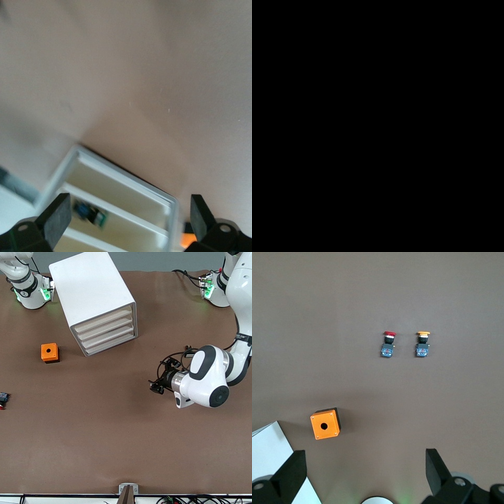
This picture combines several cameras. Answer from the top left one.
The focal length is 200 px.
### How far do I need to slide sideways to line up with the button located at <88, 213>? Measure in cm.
11 to the left

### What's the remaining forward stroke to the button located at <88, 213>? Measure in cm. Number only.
25

